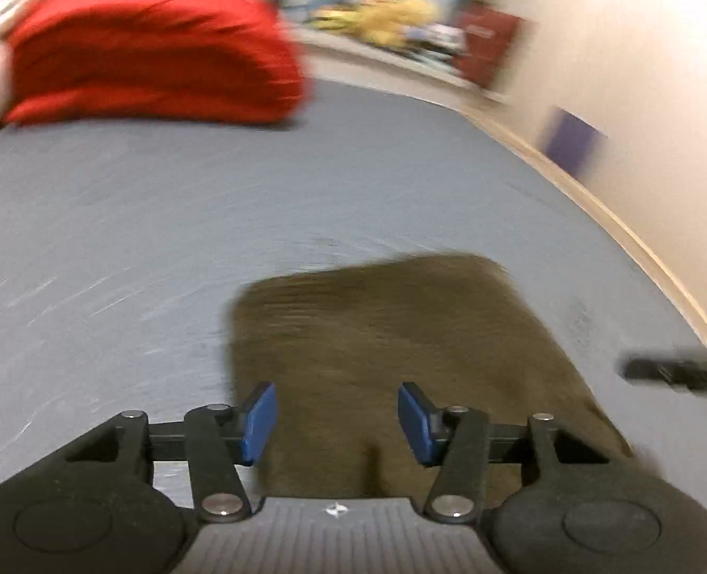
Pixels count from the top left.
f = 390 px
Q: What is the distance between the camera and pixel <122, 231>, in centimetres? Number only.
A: 37.5
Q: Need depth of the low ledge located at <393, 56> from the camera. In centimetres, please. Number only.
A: 118.2
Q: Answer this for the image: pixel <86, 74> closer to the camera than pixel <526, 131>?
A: Yep.
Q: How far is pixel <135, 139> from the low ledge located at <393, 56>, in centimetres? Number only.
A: 99.2
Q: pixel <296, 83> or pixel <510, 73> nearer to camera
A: pixel <296, 83>
